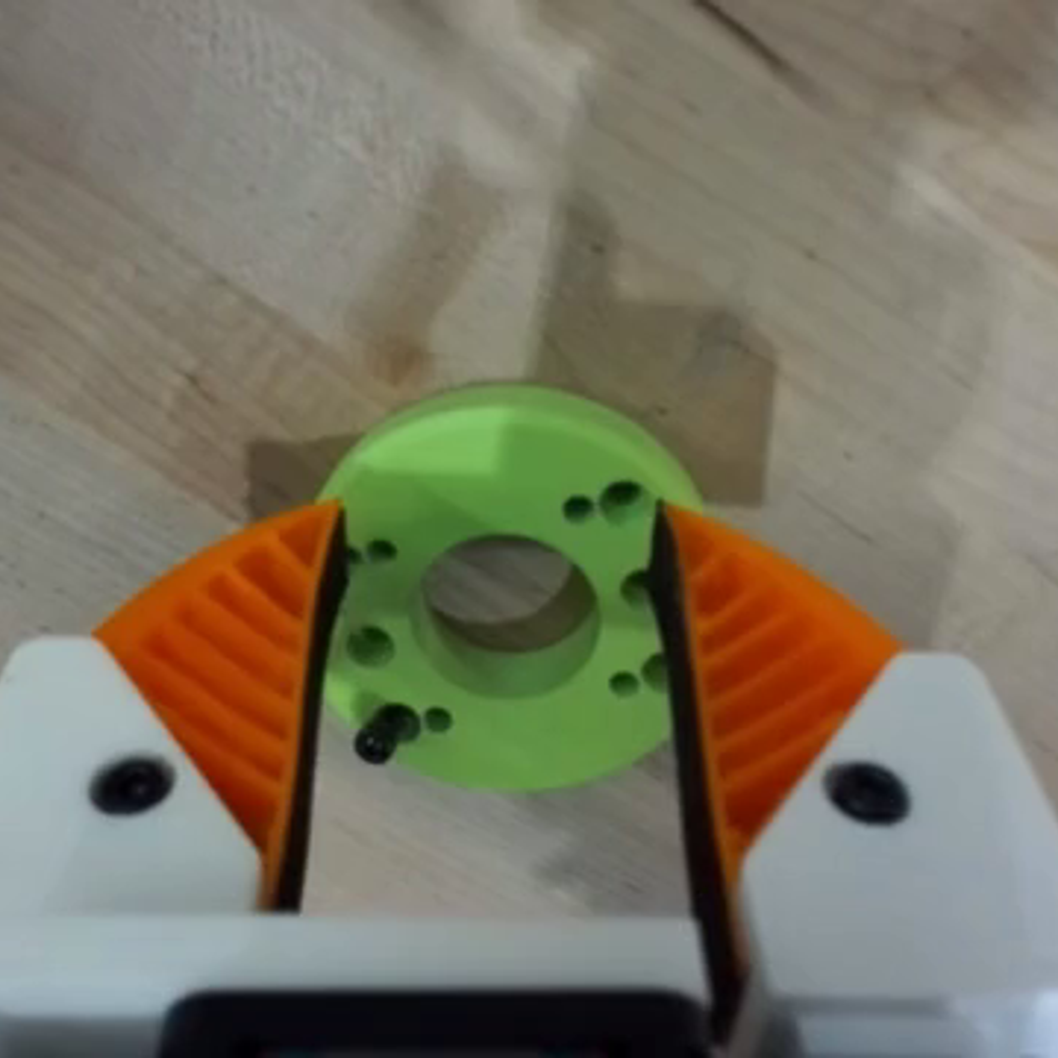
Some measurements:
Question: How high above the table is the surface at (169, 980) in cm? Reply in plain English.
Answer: It's 16.2 cm up.

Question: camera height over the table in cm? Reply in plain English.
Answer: The camera is at 21.8 cm.

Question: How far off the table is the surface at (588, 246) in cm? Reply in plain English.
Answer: Its height is 0.0 cm.

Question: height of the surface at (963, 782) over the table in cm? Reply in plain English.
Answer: It's 13.6 cm up.

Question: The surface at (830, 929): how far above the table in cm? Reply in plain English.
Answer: It's 15.1 cm up.

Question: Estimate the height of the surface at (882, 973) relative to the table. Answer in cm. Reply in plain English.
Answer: It's 15.5 cm up.

